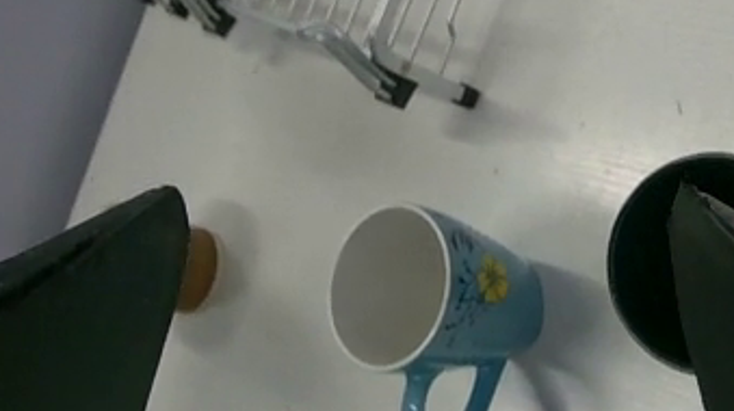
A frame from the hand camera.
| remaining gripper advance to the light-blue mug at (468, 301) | 4.1 in |
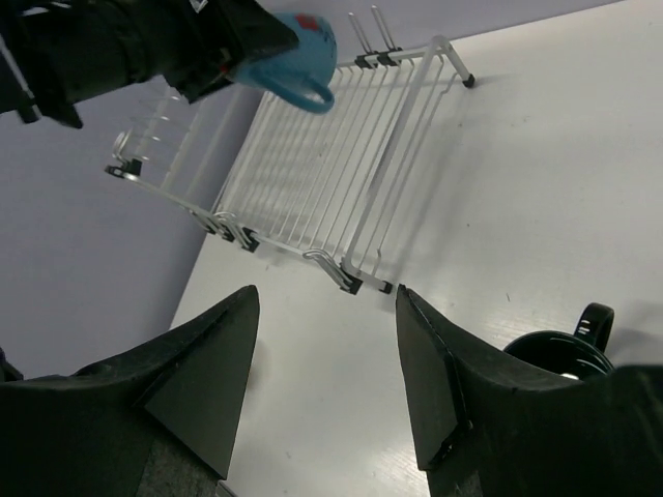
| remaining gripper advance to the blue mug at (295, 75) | 11.8 in |
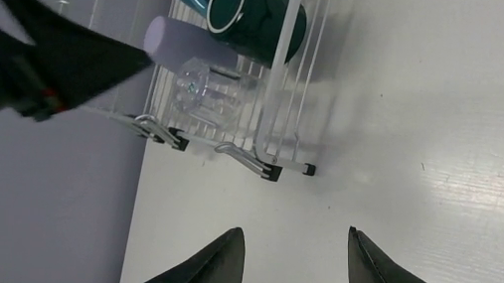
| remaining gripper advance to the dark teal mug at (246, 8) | 12.7 in |
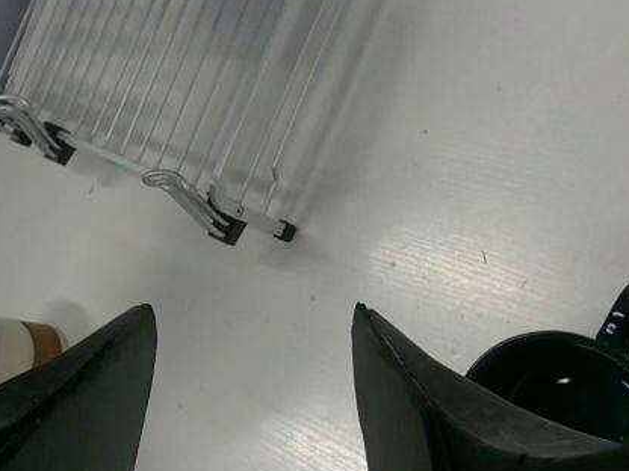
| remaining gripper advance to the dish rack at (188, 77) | 15.3 in |
